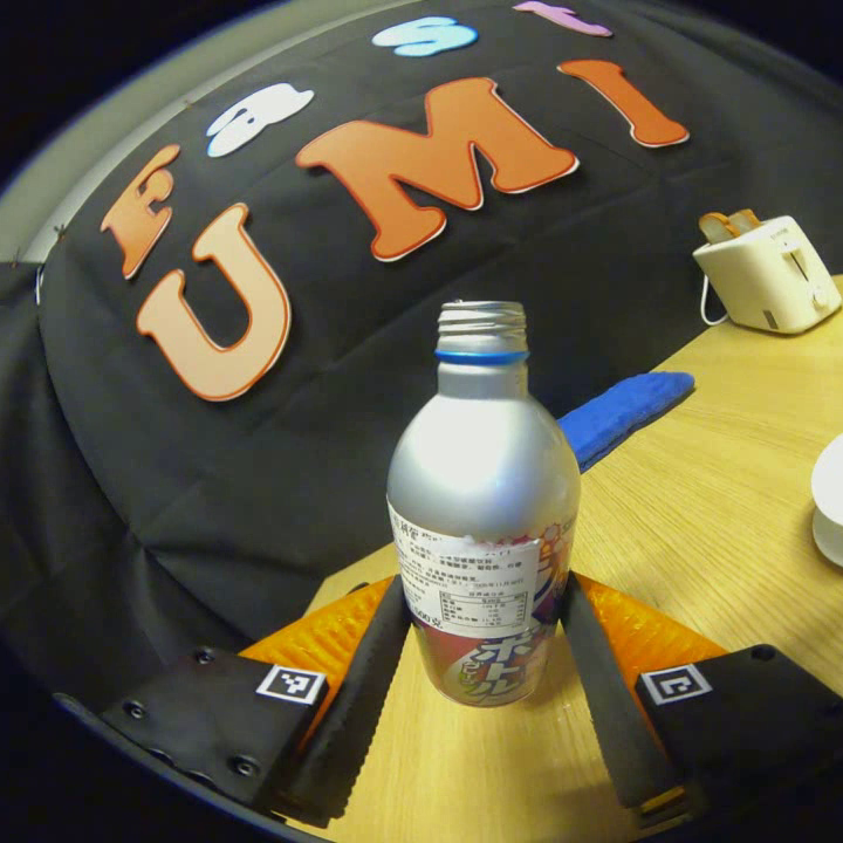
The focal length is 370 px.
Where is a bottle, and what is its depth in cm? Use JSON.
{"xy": [485, 478], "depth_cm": 9.0}
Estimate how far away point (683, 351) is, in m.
0.521
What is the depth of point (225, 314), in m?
0.441
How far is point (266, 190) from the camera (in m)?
0.382
